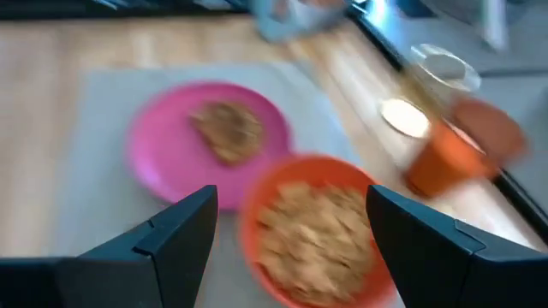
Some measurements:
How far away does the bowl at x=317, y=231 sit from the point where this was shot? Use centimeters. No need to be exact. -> 27 cm
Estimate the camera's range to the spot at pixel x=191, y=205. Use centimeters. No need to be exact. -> 8 cm
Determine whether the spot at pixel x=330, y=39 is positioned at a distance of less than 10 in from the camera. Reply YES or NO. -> NO
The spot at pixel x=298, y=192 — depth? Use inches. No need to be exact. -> 12 in
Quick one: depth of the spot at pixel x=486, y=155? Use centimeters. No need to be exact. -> 27 cm
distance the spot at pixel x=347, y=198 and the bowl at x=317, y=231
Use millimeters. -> 50 mm
